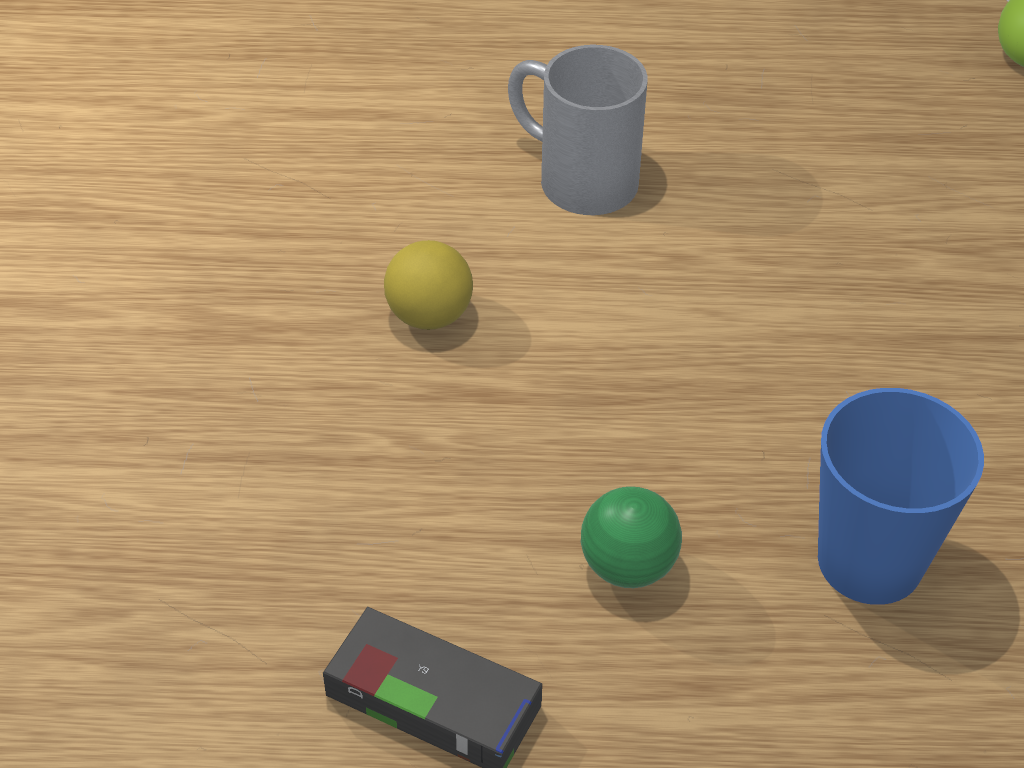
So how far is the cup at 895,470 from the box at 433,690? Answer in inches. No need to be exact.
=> 11 inches
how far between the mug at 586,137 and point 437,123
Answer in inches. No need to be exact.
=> 6 inches
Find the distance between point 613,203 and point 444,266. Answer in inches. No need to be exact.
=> 6 inches
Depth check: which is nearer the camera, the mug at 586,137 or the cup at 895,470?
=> the cup
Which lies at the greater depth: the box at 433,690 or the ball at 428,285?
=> the ball
